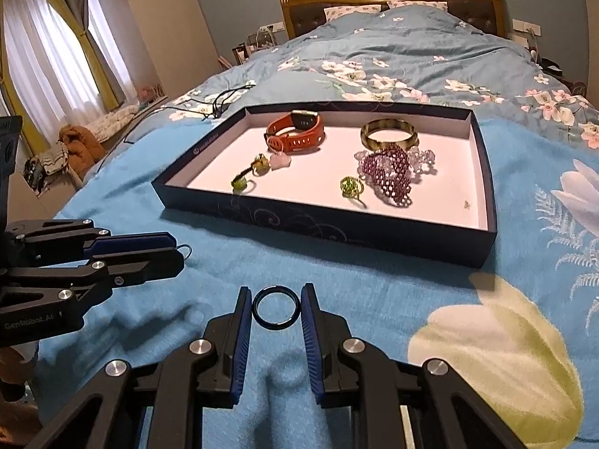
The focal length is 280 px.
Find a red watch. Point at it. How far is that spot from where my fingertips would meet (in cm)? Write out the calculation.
Where the fingertips would meet: pixel (276, 303), depth ≈ 12.9 cm
Red watch: pixel (309, 122), depth ≈ 30.7 cm
Ahead = object depth − fingertip depth = 30.7 − 12.9 = 17.8 cm
Right of the fingertips ≈ 4.0 cm
Down from the fingertips ≈ -15.8 cm
Straight-line distance = √(ahead² + right² + down²) = √(17.8² + 4.0² + (-15.8)²) = 24.1 cm
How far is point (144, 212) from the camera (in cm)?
29.1
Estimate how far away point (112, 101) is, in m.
2.065
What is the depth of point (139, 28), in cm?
175.1
